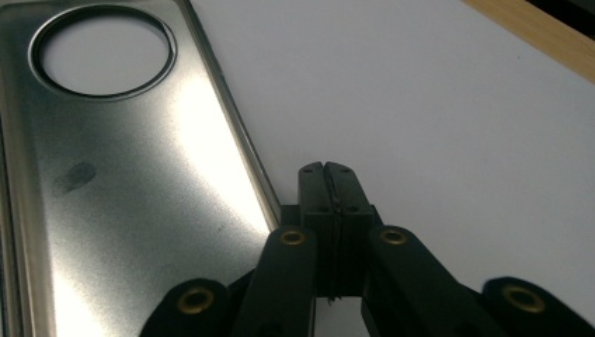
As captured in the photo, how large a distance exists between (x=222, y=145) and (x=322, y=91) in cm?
5.4

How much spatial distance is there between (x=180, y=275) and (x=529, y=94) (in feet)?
0.636

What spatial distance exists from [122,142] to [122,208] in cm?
2.7

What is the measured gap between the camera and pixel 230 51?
14.7 cm

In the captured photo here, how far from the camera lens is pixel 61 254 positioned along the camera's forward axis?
0.095 meters

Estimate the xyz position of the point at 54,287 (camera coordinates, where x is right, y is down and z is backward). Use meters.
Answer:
(-0.072, 0.035, -0.090)

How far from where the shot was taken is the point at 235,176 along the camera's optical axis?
0.116 meters

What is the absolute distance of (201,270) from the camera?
0.293ft

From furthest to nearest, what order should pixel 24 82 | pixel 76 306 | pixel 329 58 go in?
pixel 329 58 → pixel 24 82 → pixel 76 306

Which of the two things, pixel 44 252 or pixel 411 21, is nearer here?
pixel 44 252

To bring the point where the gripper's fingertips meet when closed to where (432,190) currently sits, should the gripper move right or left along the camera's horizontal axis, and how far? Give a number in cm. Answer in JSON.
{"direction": "right", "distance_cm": 4.8}

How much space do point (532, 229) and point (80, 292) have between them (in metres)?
0.167

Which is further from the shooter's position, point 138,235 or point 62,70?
point 62,70

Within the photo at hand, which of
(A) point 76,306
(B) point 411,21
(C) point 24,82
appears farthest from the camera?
(B) point 411,21

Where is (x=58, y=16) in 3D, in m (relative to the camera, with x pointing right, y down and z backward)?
(-0.109, -0.069, -0.138)

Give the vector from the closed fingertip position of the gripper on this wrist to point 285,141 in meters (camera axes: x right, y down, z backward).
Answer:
(-0.013, -0.018, -0.015)

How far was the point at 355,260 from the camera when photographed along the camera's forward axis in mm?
73

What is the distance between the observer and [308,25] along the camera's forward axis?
164mm

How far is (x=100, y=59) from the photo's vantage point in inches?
5.21

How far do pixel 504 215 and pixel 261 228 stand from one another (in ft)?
0.333

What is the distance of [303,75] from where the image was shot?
147 millimetres

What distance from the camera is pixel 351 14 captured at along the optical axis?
175 millimetres

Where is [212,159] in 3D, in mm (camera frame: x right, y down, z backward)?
(-33, -3, -118)

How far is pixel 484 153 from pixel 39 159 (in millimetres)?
182

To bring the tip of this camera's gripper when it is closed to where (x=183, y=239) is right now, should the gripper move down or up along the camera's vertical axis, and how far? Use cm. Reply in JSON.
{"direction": "down", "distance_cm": 1.7}

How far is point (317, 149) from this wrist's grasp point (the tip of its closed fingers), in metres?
0.021

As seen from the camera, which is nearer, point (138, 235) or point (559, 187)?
point (138, 235)
